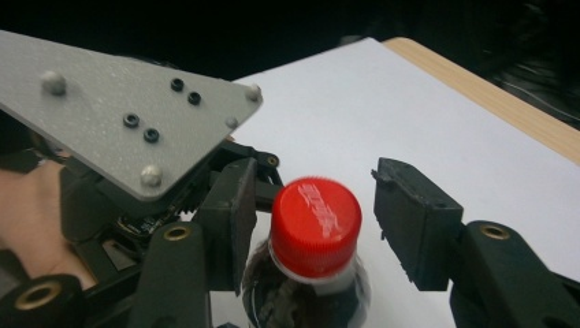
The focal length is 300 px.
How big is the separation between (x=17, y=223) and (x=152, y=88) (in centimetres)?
11.1

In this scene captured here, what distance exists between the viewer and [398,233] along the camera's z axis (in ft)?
0.35

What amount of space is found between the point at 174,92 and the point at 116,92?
0.01 meters

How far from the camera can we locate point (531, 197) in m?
0.34

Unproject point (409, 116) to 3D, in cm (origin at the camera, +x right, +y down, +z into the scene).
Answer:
(17.6, -6.9, 43.5)

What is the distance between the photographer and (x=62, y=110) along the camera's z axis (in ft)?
0.22

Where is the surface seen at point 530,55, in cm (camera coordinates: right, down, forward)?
(132.2, -59.6, 162.2)

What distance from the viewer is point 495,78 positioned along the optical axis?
154.0 centimetres

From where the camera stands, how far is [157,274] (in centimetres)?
6.5

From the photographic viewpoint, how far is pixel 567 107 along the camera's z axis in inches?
53.89

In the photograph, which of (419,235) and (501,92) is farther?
(501,92)

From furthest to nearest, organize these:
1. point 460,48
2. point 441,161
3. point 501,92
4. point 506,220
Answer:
point 460,48 > point 501,92 > point 441,161 > point 506,220

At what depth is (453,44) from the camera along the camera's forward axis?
1.40 metres

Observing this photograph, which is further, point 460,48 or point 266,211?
point 460,48

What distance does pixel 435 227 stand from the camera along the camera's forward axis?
0.291ft

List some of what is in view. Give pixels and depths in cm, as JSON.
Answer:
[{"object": "red cap", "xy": [315, 226], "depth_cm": 8.2}]

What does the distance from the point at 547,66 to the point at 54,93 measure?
215.2 centimetres

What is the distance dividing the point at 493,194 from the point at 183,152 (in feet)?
1.22
